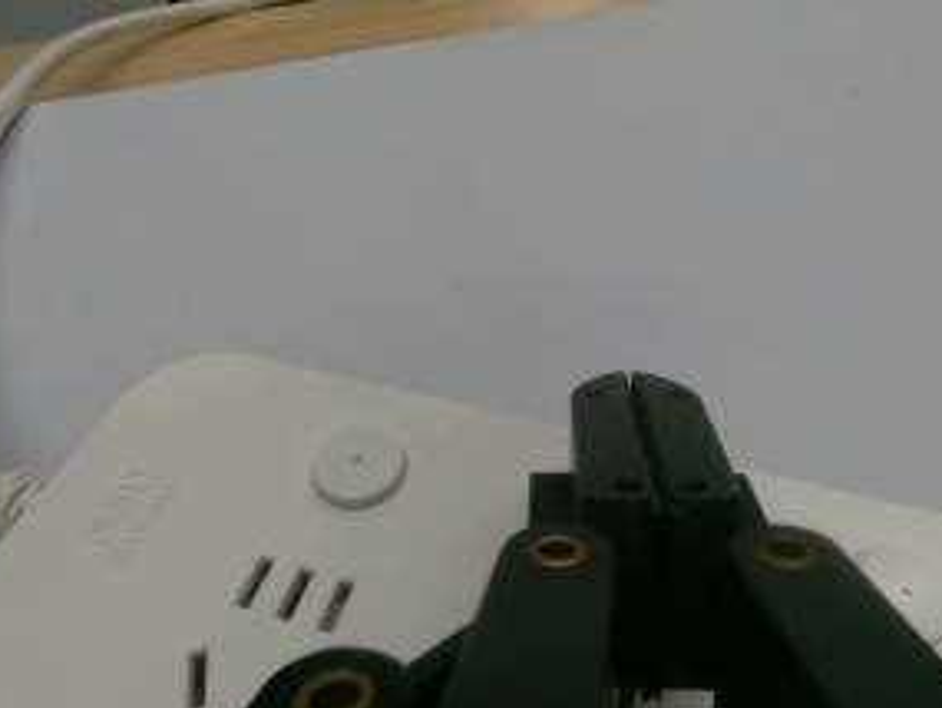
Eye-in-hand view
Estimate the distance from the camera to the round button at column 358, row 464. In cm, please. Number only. 11.2
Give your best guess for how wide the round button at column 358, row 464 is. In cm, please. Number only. 1.4
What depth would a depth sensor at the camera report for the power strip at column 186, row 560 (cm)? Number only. 10.4
